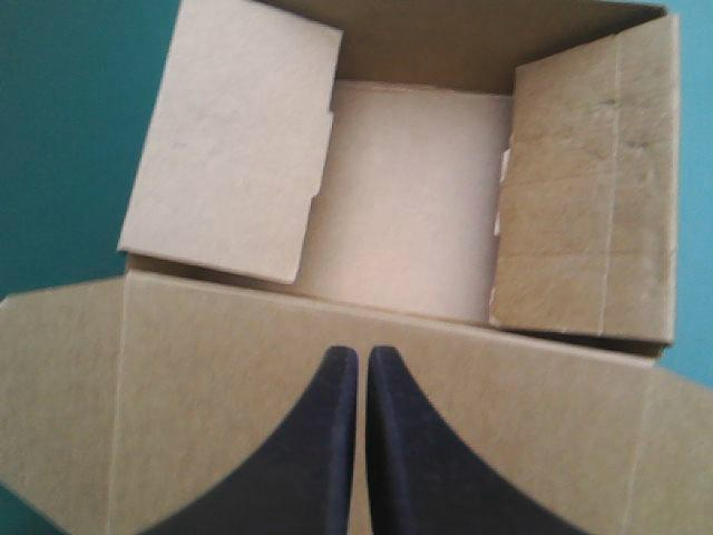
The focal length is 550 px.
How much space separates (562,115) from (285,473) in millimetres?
279

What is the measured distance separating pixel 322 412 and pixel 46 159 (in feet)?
1.430

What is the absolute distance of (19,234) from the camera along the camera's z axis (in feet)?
1.410

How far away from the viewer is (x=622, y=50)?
0.916 feet

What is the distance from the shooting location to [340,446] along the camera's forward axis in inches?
3.20

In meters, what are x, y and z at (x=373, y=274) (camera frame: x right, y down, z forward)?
(0.012, 0.022, 0.370)

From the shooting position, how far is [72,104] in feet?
1.472

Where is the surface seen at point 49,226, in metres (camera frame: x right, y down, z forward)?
(-0.235, -0.011, 0.427)

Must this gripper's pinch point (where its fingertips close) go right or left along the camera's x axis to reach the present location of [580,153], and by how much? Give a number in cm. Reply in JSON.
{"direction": "right", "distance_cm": 11.5}

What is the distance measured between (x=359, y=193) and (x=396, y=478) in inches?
12.58

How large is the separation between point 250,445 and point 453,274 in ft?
0.601

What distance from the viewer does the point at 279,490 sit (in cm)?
6.8

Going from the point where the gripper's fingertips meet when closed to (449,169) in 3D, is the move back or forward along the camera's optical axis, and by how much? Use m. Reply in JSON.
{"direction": "forward", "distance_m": 0.257}

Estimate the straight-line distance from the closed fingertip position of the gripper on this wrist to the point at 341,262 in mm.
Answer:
254

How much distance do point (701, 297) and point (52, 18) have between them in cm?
53.4

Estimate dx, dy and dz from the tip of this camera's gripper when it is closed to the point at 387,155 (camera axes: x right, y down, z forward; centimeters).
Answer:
(2.1, -9.3, 26.7)

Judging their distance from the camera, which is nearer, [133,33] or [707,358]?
[707,358]

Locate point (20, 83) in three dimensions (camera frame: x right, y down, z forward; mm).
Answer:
(-277, -131, 460)

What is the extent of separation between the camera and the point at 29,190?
43.7 cm

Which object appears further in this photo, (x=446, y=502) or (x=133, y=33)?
(x=133, y=33)

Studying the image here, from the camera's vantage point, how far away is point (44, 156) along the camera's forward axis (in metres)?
0.442

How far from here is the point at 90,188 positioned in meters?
0.429

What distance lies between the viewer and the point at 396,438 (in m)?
0.082

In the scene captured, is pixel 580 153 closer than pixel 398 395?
No

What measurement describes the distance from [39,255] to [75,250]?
2.9 cm

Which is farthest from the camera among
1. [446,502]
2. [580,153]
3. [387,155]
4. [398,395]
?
[387,155]

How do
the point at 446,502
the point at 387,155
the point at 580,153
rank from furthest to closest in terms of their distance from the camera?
the point at 387,155, the point at 580,153, the point at 446,502
